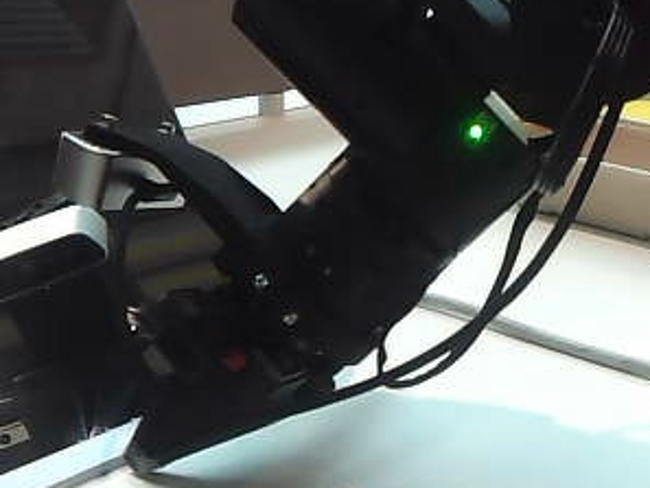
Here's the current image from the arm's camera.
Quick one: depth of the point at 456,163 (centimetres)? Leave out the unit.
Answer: 32.5
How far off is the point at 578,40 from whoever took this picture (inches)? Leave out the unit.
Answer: 11.7
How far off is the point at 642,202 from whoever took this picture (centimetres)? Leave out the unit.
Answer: 60.6
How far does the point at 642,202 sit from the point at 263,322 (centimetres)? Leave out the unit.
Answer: 33.9
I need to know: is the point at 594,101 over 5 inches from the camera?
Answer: yes
